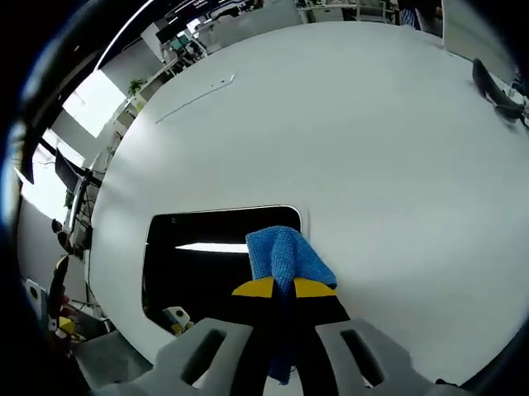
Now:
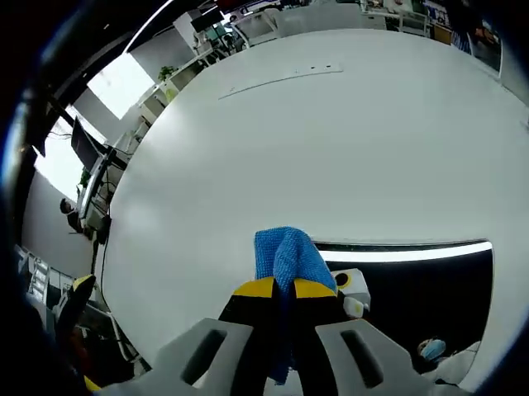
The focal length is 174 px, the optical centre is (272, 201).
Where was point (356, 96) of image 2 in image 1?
[221, 102]
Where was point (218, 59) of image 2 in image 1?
[185, 67]
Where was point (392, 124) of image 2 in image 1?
[230, 118]
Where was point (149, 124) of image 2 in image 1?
[124, 139]
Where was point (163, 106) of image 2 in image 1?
[135, 119]
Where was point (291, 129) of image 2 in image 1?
[173, 142]
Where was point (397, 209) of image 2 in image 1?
[204, 182]
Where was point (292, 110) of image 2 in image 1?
[179, 127]
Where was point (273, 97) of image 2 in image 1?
[176, 118]
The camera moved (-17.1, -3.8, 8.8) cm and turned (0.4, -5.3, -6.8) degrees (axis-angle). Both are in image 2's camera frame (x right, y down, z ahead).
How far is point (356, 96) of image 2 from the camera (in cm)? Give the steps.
In image 1: (221, 102)
Lens distortion: too large to triangulate
Depth: about 19.9 cm
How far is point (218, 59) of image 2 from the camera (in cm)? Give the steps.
In image 1: (185, 67)
Lens distortion: too large to triangulate
Depth: about 278.6 cm
